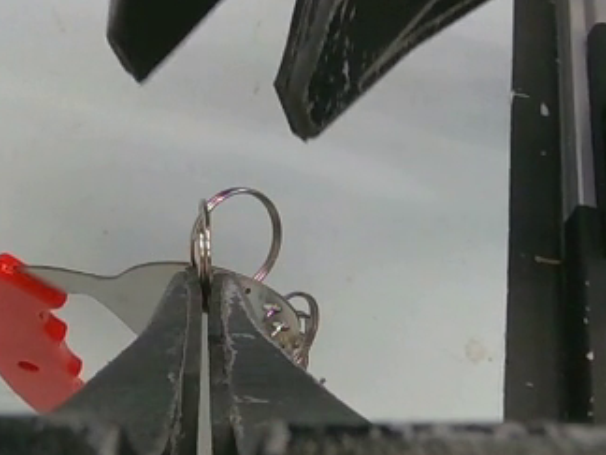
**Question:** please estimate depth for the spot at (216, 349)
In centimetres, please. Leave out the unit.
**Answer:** 10.5

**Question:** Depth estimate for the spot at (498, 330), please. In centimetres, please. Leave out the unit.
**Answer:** 39.9

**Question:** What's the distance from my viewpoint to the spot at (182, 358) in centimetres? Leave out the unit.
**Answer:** 9.9

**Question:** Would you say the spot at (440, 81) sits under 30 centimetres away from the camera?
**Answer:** no

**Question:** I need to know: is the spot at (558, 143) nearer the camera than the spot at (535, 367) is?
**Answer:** no

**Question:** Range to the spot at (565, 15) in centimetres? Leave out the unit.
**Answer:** 56.1

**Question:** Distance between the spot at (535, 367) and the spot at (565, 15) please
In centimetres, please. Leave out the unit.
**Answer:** 29.1

